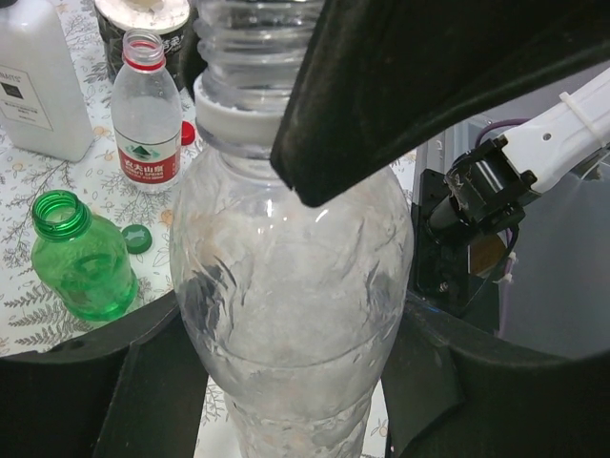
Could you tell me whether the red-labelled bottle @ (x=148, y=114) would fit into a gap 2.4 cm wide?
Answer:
No
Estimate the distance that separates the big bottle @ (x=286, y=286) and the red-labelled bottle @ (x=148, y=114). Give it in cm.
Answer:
Around 31.0 cm
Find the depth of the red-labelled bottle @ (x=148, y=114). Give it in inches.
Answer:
Around 12.9 in
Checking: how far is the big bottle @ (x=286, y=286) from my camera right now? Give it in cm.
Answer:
Around 6.9 cm
